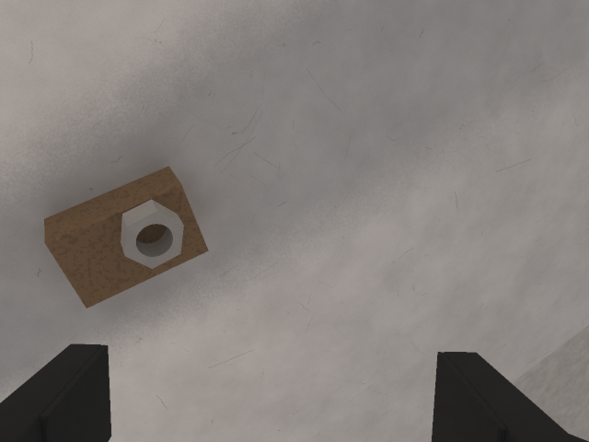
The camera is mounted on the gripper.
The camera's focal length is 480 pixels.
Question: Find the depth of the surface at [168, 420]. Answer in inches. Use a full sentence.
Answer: Along the camera's viewing axis, the surface at [168, 420] is 15.7 inches out.

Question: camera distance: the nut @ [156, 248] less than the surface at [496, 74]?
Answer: Yes

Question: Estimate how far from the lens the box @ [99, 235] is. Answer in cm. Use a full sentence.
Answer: In this image, the depth of the box @ [99, 235] is roughly 26.7 centimetres.

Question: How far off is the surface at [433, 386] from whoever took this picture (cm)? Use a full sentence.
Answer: Seen from the camera, the surface at [433, 386] lies at a depth of 55.5 centimetres.

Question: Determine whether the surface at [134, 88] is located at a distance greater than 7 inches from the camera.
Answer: Yes

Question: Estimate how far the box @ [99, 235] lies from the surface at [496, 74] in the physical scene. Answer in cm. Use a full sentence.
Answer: The distance from the surface at [496, 74] to the box @ [99, 235] is 32.9 centimetres.

